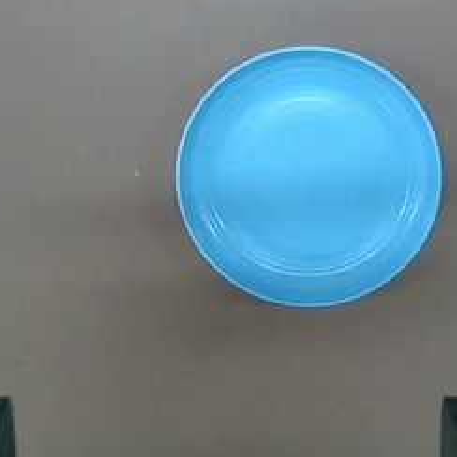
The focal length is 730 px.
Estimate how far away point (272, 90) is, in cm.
54.7
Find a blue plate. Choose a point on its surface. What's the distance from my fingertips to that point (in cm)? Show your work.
Where the fingertips would meet: at (229, 413), depth ≈ 16.4 cm
Blue plate: at (309, 154), depth ≈ 55.5 cm
Forward = object depth - fingertip depth = 55.5 - 16.4 = 39.1 cm
Right of the fingertips ≈ 3.7 cm
Down from the fingertips ≈ -5.1 cm
Total distance = √(forward² + right² + down²) = √(39.1² + 3.7² + (-5.1)²) = 39.6 cm
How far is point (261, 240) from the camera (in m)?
0.564
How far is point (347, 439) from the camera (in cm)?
59.3
